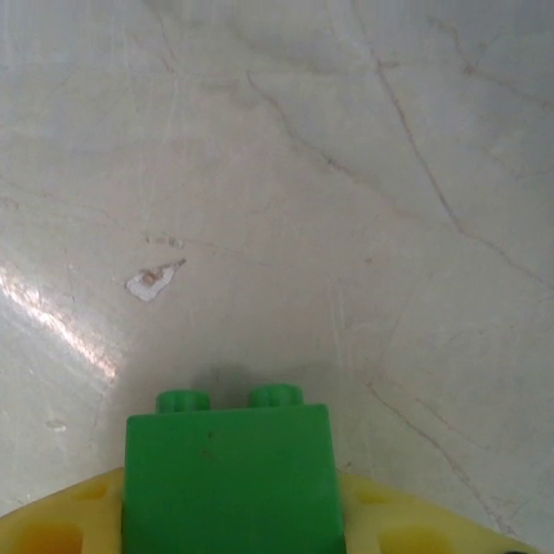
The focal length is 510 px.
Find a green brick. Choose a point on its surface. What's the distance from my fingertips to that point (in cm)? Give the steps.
Where the fingertips would meet: at (232, 501), depth ≈ 9.3 cm
Green brick: at (235, 534), depth ≈ 6.8 cm
Forward = object depth - fingertip depth = 6.8 - 9.3 = -2.5 cm
Right of the fingertips ≈ 0.0 cm
Down from the fingertips ≈ -0.5 cm
Straight-line distance = √(forward² + right² + down²) = √((-2.5)² + 0.0² + (-0.5)²) = 2.5 cm
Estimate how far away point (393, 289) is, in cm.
8.9
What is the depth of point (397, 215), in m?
0.087
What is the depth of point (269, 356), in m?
0.094
